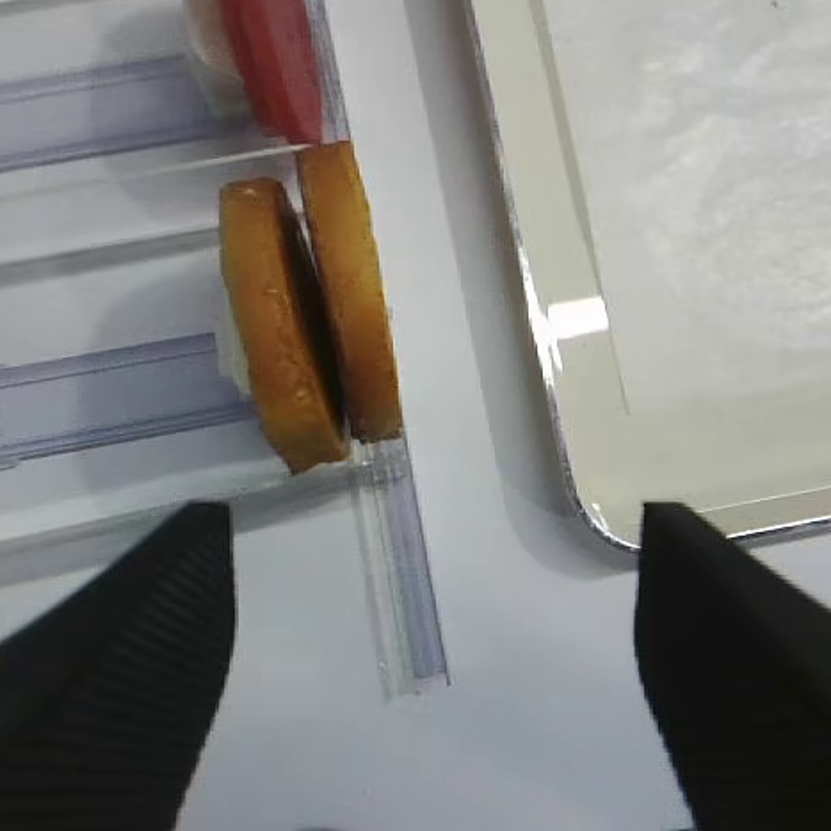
To be in line with the tray at [817, 429], the fingertips should slide 148mm right.
In the pointing direction, the distance still to close between the jaws and the tray at [817, 429] is 199mm.
